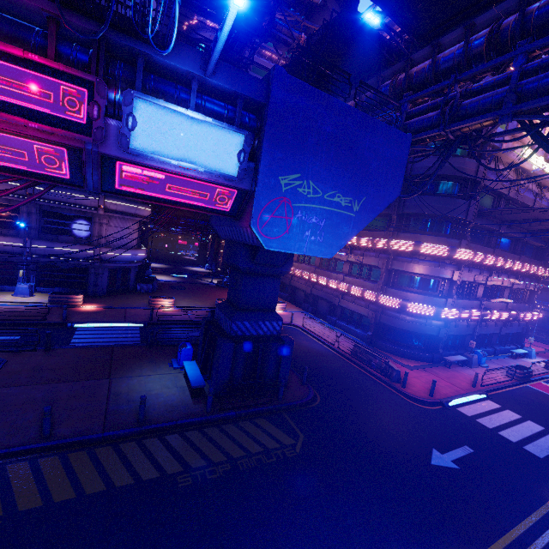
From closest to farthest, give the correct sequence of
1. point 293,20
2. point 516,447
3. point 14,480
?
point 14,480 < point 516,447 < point 293,20

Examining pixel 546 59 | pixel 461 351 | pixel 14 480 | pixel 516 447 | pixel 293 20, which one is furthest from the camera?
pixel 293 20

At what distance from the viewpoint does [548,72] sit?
10.0 meters

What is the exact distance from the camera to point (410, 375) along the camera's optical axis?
63.3ft

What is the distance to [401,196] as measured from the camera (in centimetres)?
1567

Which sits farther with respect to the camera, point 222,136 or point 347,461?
point 347,461

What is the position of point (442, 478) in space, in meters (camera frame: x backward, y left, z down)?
(-10.53, -6.43, 7.82)

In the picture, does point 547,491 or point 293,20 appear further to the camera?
point 293,20

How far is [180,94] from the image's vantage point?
28.1 feet

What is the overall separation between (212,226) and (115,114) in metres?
7.28

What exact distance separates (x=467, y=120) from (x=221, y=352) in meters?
15.0

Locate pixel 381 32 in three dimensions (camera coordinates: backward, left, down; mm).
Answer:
(-20516, -7982, -18111)

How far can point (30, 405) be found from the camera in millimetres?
10609

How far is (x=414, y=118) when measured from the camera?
14.8 meters

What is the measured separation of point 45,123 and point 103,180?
6.24 ft

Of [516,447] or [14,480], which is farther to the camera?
[516,447]

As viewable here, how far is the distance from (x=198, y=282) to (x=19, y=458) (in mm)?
32113

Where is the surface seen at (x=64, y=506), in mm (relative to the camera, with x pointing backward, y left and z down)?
(-7391, 5647, 6247)

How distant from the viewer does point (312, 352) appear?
827 inches

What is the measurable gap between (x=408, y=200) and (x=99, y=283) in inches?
1124

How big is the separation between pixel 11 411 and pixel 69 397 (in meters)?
1.72

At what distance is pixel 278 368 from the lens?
48.0ft

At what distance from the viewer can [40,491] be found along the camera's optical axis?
7688 mm
